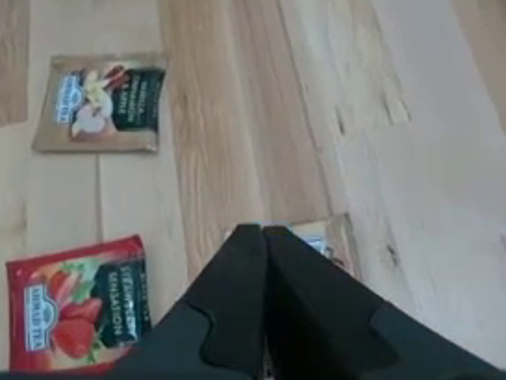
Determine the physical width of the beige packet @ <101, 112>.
The real width of the beige packet @ <101, 112> is roughly 70 mm.
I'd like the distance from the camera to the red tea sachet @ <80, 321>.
From the viewpoint of this photo, the red tea sachet @ <80, 321> is 301 mm away.
